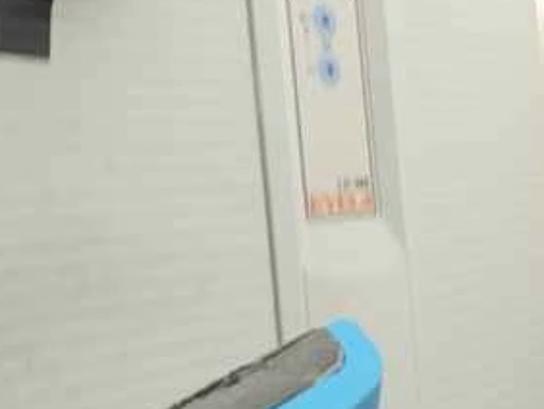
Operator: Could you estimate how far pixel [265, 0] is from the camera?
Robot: 29.0 cm.
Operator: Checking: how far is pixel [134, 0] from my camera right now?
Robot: 25.9 cm.
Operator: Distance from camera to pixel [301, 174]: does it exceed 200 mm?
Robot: Yes.
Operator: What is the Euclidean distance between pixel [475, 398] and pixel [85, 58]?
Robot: 21.2 cm.
